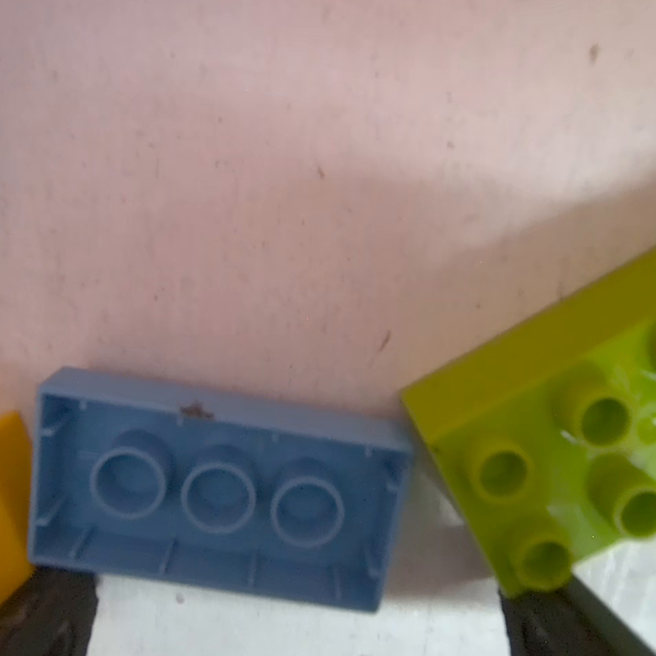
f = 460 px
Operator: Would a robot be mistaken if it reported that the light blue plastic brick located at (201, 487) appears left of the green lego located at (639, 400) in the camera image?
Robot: no
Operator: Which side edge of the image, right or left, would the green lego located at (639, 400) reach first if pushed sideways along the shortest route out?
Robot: right
